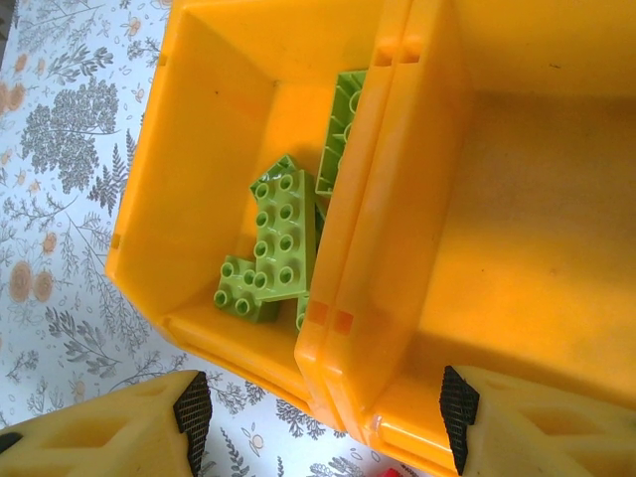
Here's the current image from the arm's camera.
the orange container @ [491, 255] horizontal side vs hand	Right
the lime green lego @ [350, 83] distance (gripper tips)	15.7 centimeters
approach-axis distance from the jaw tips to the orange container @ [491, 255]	8.5 centimeters
